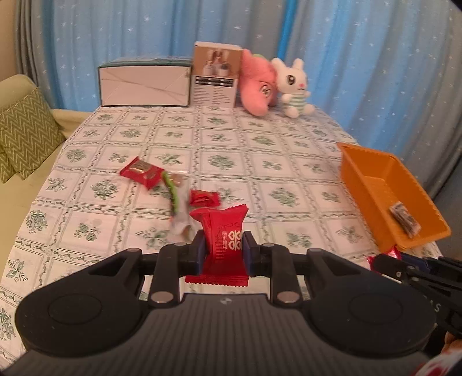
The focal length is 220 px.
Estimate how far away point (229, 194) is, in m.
0.347
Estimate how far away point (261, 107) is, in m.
0.566
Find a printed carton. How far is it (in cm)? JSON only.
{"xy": [215, 79], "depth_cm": 55.9}
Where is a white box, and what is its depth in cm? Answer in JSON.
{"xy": [144, 84], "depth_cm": 52.2}
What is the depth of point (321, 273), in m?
0.072
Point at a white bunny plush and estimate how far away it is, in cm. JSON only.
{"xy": [293, 86], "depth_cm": 56.5}
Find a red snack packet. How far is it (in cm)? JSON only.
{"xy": [223, 240], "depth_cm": 13.8}
